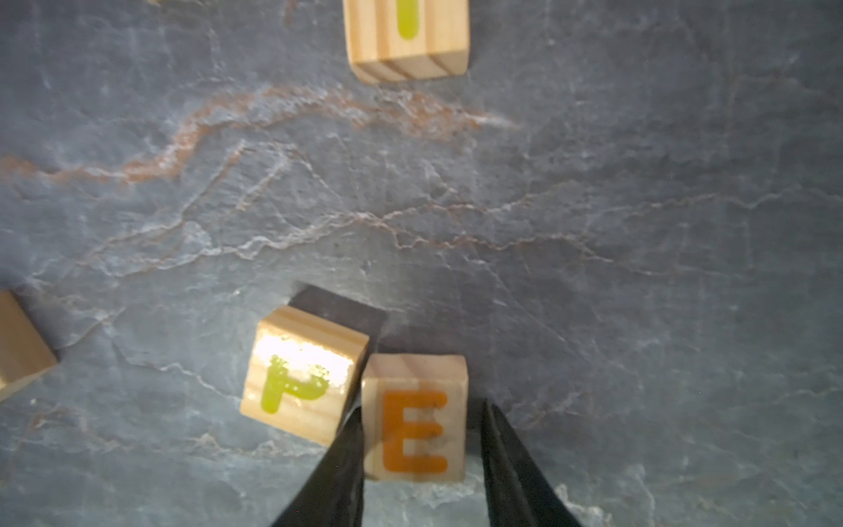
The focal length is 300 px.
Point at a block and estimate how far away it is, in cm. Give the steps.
Location: (308, 352)
Edge pixels: (251, 355), (351, 392)
Span in pixels = sqrt((351 - 251)^2 + (392 - 355)^2) = 107 px
True span ≈ 3.0 cm
Distance = focal length * true span / span in pixels = 300 * 3.0 / 107 = 8.4 cm
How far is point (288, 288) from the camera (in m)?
0.10
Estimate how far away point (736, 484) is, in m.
0.09
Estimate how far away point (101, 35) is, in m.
0.09
